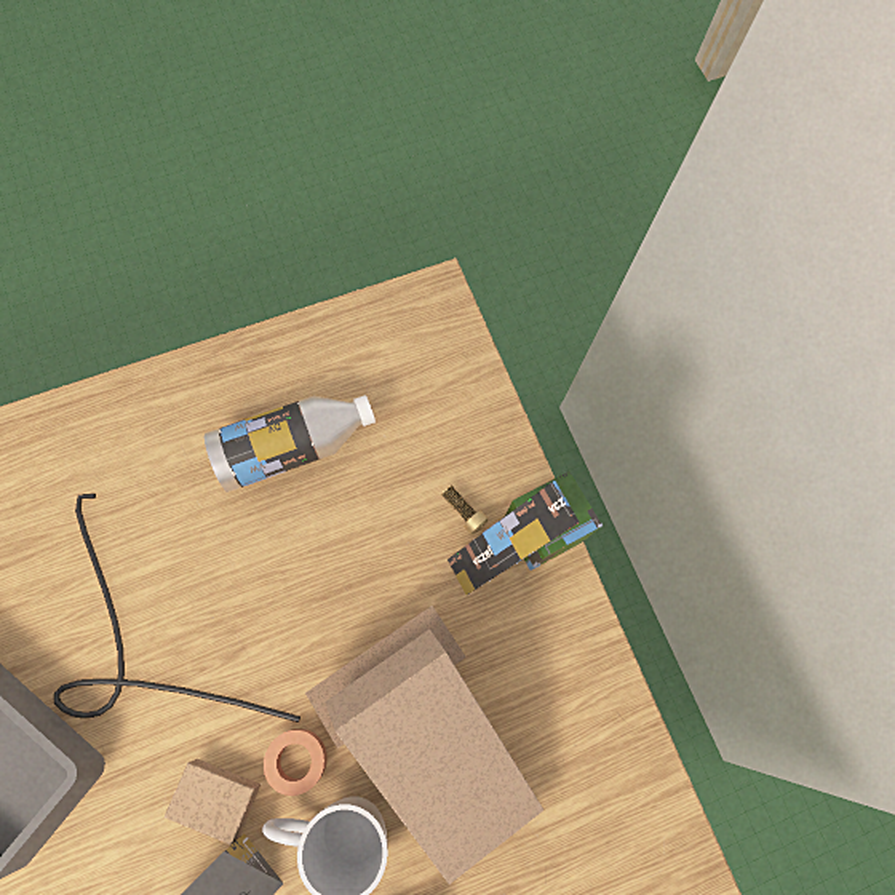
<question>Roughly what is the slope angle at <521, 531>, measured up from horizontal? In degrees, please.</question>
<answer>55°.</answer>
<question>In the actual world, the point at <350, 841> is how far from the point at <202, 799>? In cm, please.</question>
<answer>14 cm.</answer>
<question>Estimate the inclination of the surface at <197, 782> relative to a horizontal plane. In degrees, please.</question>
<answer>0°.</answer>
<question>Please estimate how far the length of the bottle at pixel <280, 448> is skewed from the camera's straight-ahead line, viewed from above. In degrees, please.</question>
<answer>64°.</answer>
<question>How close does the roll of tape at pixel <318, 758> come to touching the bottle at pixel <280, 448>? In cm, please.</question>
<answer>24 cm.</answer>
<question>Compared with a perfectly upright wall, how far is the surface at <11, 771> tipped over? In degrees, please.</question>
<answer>90°.</answer>
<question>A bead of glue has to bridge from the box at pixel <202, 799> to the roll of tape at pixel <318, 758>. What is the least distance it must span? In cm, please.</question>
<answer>1 cm.</answer>
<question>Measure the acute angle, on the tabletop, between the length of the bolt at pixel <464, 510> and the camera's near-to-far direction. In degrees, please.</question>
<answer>46°.</answer>
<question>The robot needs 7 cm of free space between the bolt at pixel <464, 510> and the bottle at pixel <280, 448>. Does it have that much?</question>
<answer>Yes.</answer>
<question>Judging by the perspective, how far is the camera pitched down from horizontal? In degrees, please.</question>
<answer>72°.</answer>
